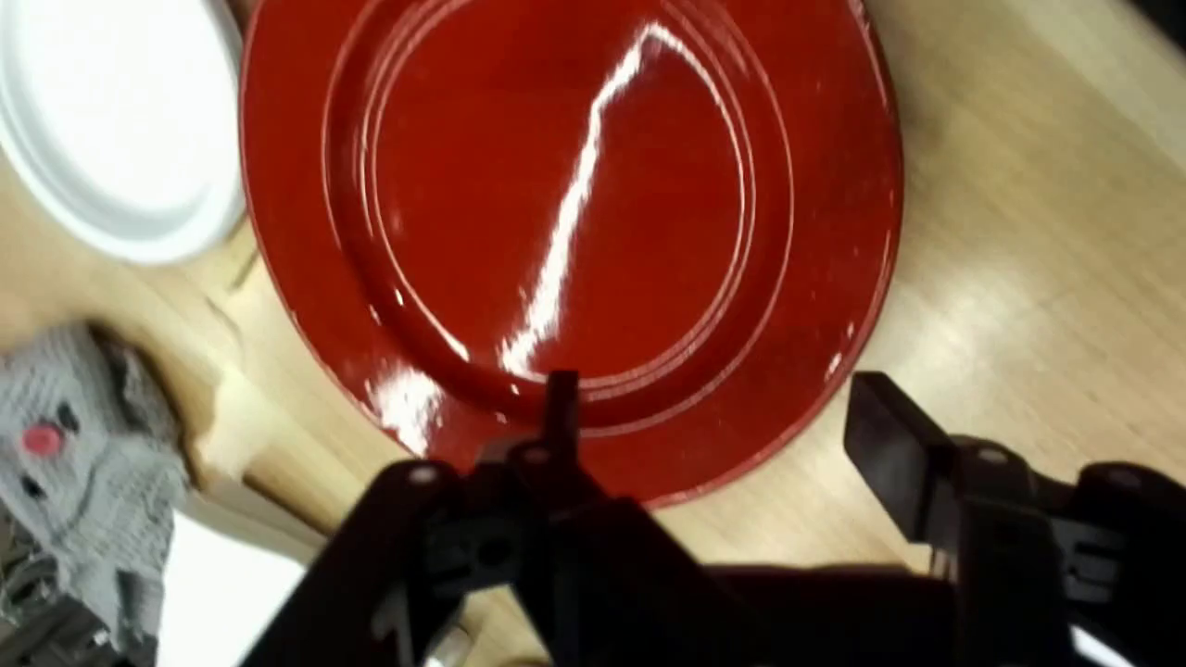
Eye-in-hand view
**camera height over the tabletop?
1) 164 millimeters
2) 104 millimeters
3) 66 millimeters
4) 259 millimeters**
4

